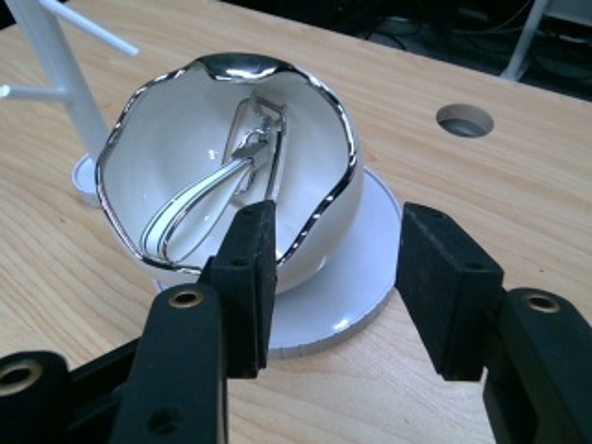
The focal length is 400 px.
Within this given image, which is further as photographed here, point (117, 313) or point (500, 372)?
point (117, 313)

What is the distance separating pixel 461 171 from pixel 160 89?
0.745 feet

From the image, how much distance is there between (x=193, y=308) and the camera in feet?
0.22

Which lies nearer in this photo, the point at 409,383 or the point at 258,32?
the point at 409,383

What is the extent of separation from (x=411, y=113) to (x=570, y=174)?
0.14m

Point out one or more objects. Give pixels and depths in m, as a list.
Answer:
- clasp (219,189): 0.213 m
- round white base plate (348,295): 0.232 m

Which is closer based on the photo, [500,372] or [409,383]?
[500,372]

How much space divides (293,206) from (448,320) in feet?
0.61

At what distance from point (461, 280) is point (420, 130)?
0.978 ft

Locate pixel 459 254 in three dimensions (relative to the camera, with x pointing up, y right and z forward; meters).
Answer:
(-0.006, 0.032, 0.078)

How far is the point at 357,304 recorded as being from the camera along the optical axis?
22.9 centimetres

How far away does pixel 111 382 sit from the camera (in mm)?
66

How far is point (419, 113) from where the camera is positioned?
0.36m

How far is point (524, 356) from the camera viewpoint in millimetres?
60

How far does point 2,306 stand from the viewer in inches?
10.06

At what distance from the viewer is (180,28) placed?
48.6 cm

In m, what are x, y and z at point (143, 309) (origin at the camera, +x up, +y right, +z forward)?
(-0.054, -0.094, 0.249)

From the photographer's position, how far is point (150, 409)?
0.05 m
